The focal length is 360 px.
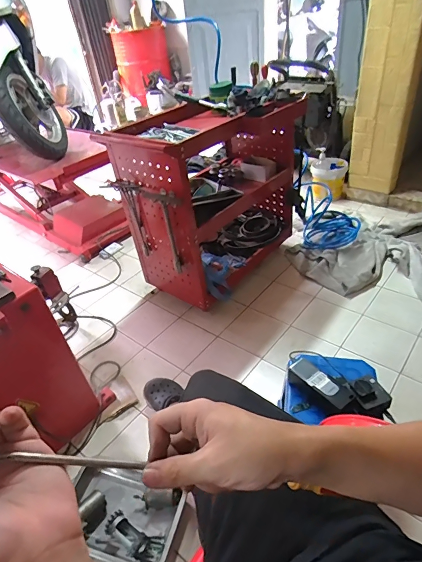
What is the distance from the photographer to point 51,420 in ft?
3.46

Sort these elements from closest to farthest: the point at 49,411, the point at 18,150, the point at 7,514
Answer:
the point at 7,514 < the point at 49,411 < the point at 18,150

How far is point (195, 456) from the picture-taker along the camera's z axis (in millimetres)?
265

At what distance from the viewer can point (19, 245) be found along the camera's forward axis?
241.3 cm

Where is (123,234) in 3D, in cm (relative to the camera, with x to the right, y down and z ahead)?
(-50.1, -26.3, 207.4)

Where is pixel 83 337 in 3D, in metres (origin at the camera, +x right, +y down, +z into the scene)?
(-0.533, 0.236, 1.525)

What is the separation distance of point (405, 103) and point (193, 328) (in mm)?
1568

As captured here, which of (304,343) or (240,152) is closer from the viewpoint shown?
(304,343)

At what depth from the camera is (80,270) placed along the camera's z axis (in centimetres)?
200.8

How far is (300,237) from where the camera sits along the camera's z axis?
6.614 ft

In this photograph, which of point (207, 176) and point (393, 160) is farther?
point (393, 160)

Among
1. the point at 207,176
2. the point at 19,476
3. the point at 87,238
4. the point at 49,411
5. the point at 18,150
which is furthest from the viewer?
the point at 18,150

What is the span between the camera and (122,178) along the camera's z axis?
1353 mm

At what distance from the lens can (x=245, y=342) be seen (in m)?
1.41

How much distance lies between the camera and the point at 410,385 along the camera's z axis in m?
1.20

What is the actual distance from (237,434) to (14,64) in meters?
2.08

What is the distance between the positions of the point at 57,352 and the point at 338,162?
79.44 inches

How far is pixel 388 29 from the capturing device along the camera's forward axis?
5.655 feet

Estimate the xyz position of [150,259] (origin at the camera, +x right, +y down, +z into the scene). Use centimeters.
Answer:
(-25.5, -8.9, 152.5)

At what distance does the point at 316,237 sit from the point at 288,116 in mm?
682

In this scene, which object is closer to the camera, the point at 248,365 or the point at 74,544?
the point at 74,544

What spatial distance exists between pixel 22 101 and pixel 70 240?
28.70 inches

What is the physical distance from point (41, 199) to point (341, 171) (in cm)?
202.7
